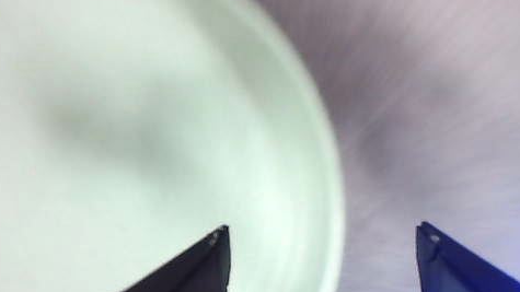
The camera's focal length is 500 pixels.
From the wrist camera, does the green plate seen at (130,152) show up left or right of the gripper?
Looks like left.

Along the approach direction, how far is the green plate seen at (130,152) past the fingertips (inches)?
Still 2.6 inches.

